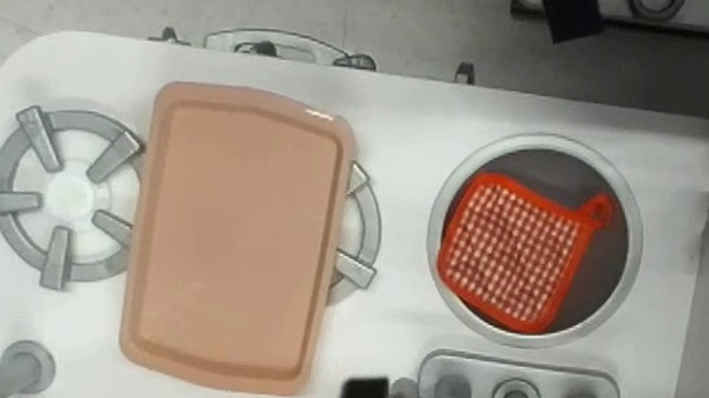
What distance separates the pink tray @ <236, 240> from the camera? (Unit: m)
0.777 meters

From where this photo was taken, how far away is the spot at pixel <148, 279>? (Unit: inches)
31.1 inches

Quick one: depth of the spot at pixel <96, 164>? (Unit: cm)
80.0 centimeters

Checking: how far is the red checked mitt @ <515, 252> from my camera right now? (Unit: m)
0.784 meters

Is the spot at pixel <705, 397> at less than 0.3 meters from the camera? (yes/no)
no

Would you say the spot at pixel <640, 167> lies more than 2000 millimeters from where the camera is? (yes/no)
no

